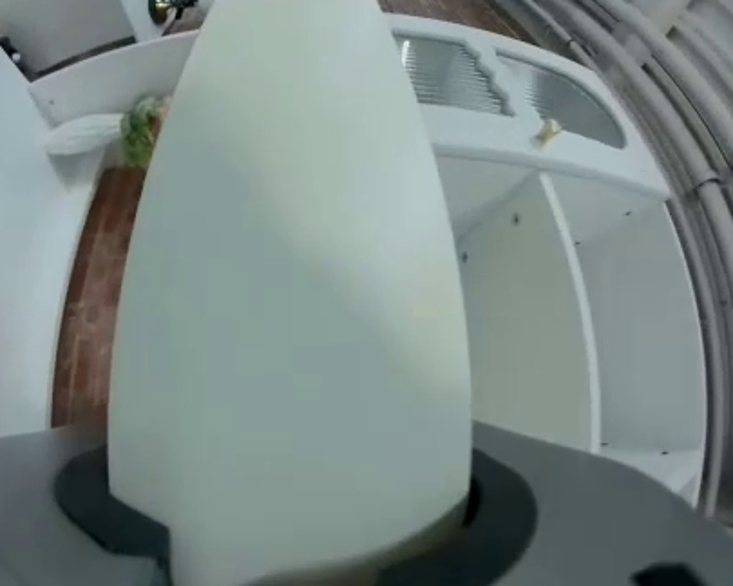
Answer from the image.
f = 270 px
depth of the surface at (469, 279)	434 millimeters.
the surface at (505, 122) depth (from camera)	263 millimeters.
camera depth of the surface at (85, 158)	391 millimeters.
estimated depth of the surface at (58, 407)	352 millimeters.
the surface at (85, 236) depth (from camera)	432 millimeters.
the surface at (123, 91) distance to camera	297 millimeters.
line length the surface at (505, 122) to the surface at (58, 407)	948 millimeters.
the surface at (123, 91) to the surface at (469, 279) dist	714 millimeters.
